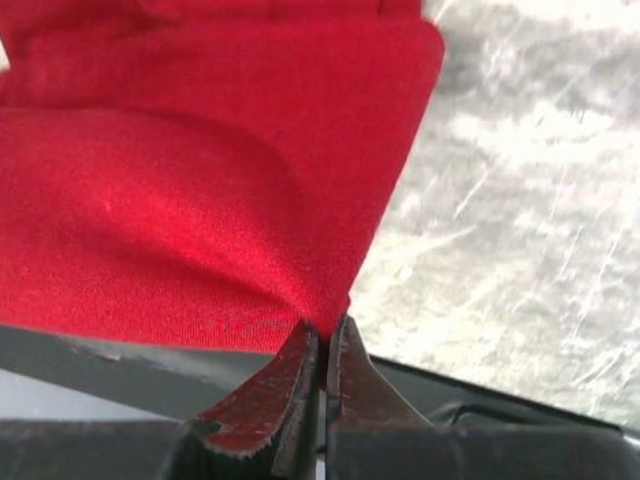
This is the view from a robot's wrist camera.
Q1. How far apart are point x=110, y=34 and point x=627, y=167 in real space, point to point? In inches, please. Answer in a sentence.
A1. The Euclidean distance from point x=110, y=34 to point x=627, y=167 measures 11.4 inches.

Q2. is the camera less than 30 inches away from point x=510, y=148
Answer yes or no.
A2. yes

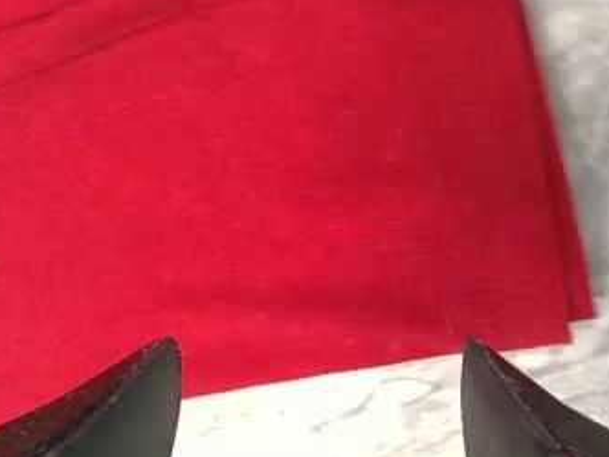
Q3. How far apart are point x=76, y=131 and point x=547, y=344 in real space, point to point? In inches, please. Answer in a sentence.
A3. The Euclidean distance from point x=76, y=131 to point x=547, y=344 measures 5.8 inches.

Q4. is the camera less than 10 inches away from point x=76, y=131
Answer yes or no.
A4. yes

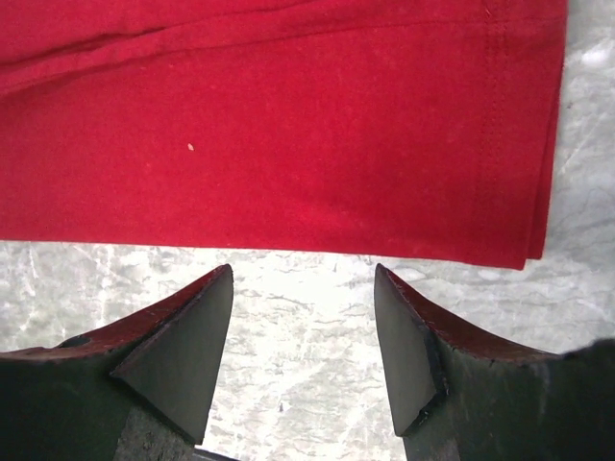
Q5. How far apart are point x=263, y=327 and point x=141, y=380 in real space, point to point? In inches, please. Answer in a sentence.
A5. The Euclidean distance from point x=263, y=327 to point x=141, y=380 measures 7.0 inches.

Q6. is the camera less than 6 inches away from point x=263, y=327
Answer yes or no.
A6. no

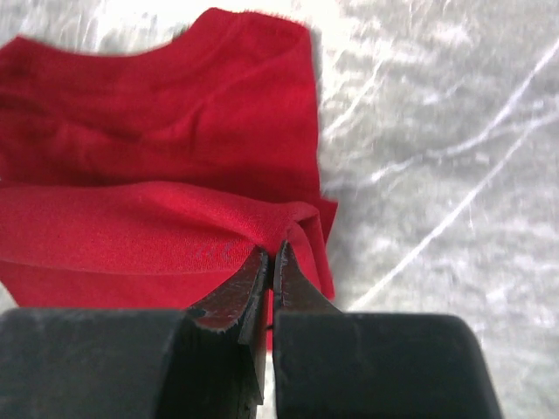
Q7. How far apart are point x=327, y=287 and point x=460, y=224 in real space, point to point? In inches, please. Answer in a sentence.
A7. The Euclidean distance from point x=327, y=287 to point x=460, y=224 measures 3.9 inches.

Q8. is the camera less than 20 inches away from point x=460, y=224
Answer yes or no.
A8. yes

